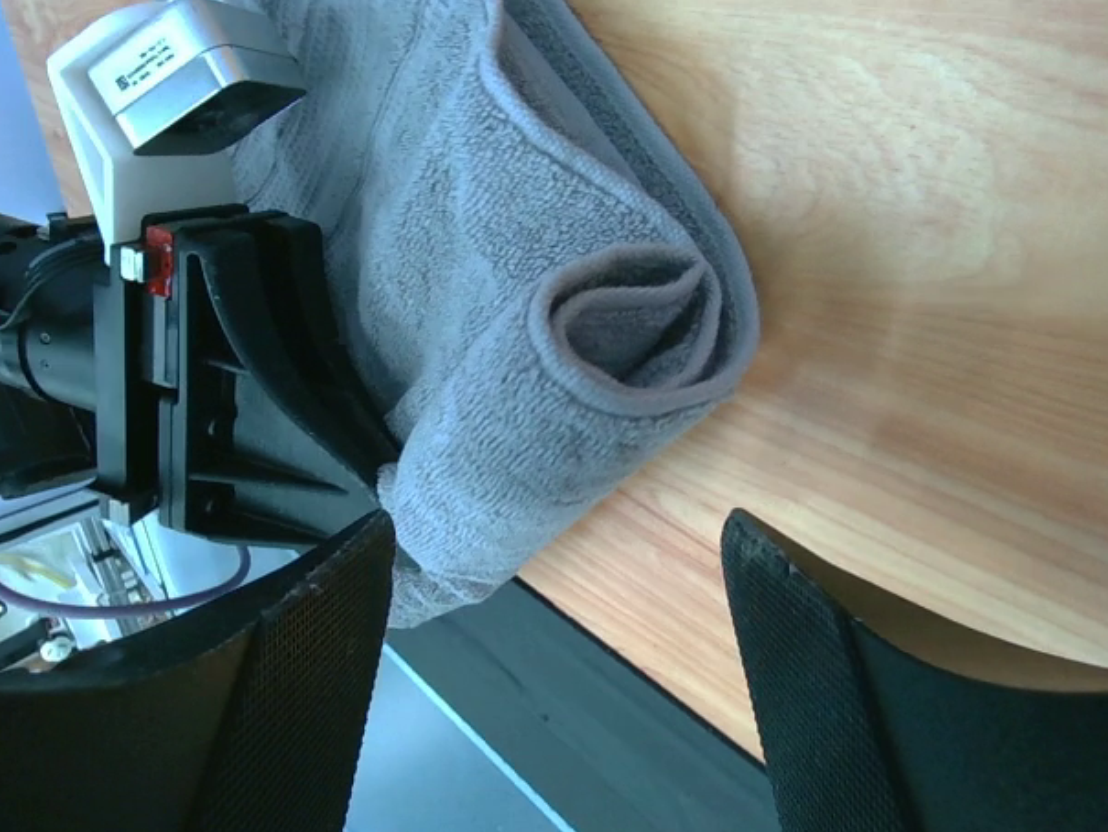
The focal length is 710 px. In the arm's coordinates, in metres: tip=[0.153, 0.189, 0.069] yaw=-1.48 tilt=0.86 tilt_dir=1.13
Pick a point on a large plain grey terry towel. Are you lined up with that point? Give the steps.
Large plain grey terry towel: at (526, 235)
Going straight down, the gripper lands at: (721, 433)
Error right in the picture ≈ -0.044 m
Error up in the picture ≈ 0.048 m
Picture right, in the arm's axes = (cos(yaw), sin(yaw)) = (cos(-1.48), sin(-1.48)) = (0.091, -0.996)
Picture up, in the arm's axes = (-sin(yaw), cos(yaw)) = (0.996, 0.091)
Move = error right × picture right + error up × picture up = -0.044 × (0.091, -0.996) + 0.048 × (0.996, 0.091) = (0.044, 0.048) m
Target = tip + move = (0.153, 0.189) + (0.044, 0.048) = (0.197, 0.237) m
Length of the move = √(0.044² + 0.048²) = 0.065 m
Lined up (within 0.02 m)? 0.065 ≥ 0.02, so no
